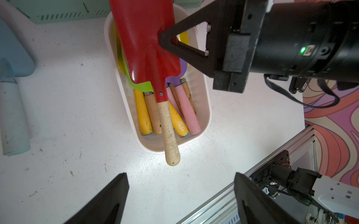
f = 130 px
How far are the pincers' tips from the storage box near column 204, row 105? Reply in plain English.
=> The storage box near column 204, row 105 lies roughly 8 inches from the fingertips.
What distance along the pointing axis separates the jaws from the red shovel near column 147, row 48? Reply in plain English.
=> Depth-wise, along the approach, the red shovel near column 147, row 48 lies in front of the fingers by 4 inches.
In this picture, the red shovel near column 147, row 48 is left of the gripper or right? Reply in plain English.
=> With respect to the fingers, the red shovel near column 147, row 48 is located on the left.
